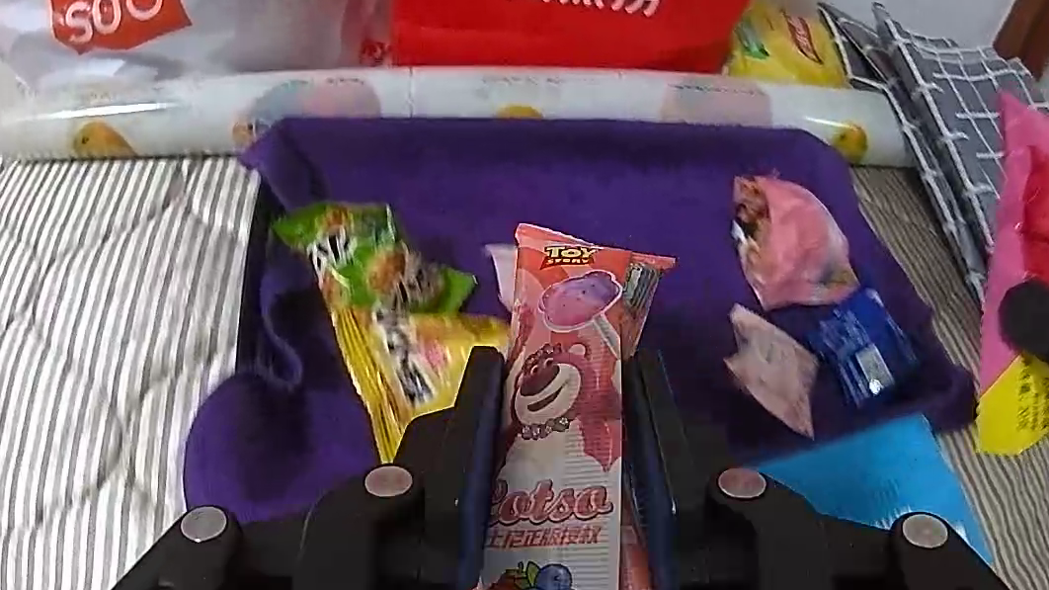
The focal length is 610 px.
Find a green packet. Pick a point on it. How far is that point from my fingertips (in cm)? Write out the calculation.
Where the fingertips would meet: at (564, 370), depth ≈ 13.1 cm
Green packet: at (358, 250), depth ≈ 23.5 cm
Forward = object depth - fingertip depth = 23.5 - 13.1 = 10.4 cm
Right of the fingertips ≈ -8.3 cm
Down from the fingertips ≈ -1.9 cm
Straight-line distance = sqrt(forward^2 + right^2 + down^2) = sqrt(10.4^2 + (-8.3)^2 + (-1.9)^2) = 13.4 cm
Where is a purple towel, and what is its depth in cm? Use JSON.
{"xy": [282, 429], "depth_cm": 20.4}
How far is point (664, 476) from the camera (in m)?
0.080
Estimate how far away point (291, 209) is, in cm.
26.9
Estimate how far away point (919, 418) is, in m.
0.221
